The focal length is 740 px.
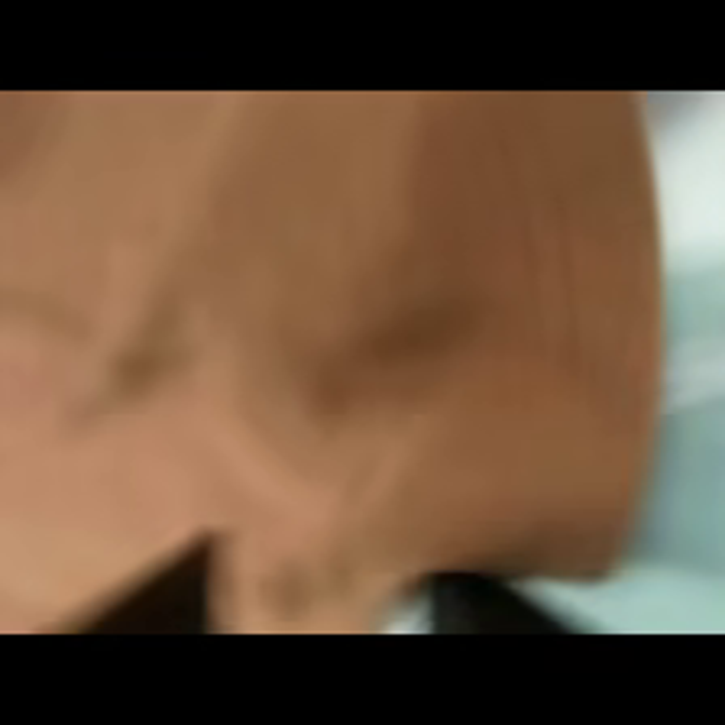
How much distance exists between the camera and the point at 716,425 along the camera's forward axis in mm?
127
